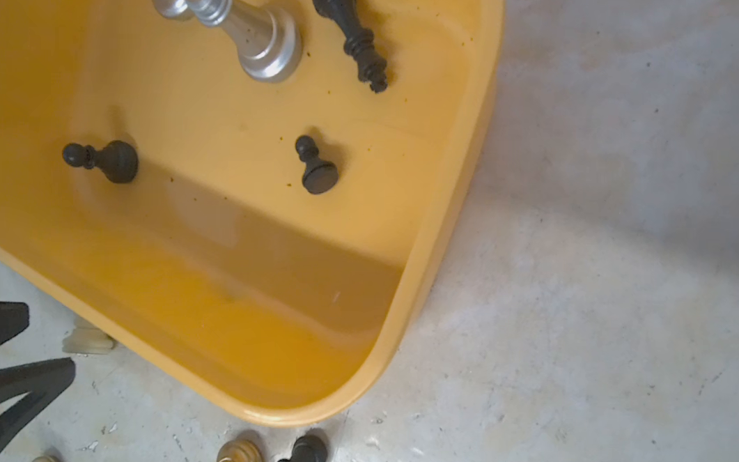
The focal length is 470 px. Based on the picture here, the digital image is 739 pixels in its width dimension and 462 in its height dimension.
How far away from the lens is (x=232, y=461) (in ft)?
0.71

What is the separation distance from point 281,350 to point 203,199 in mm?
90

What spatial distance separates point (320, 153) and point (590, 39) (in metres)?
0.11

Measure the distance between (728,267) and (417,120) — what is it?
0.394 feet

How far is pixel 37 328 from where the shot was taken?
0.29 meters

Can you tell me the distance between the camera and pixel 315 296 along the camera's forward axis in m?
0.21

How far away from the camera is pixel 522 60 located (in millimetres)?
181

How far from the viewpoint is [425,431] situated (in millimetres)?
194

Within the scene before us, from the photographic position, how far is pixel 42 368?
218mm

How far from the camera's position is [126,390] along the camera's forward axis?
0.865 feet

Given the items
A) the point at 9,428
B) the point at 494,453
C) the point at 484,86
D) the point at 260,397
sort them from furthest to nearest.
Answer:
the point at 9,428
the point at 494,453
the point at 260,397
the point at 484,86

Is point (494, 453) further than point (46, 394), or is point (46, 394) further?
point (46, 394)

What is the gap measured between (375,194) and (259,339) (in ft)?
0.25

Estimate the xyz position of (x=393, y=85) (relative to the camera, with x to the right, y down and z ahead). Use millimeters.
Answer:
(10, -56, 199)

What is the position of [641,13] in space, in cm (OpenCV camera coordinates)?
(9.4, -6.9, 16.6)

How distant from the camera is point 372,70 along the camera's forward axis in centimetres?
19.1

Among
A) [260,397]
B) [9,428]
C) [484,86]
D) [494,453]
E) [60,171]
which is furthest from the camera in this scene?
[60,171]

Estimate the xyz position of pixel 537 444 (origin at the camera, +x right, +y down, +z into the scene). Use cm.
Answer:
(6.5, 7.7, 17.5)

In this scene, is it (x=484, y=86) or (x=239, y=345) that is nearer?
(x=484, y=86)

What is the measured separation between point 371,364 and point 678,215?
0.380 feet

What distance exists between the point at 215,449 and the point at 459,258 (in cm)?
15.9

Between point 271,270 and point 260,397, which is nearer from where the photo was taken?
point 260,397

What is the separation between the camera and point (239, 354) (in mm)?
178
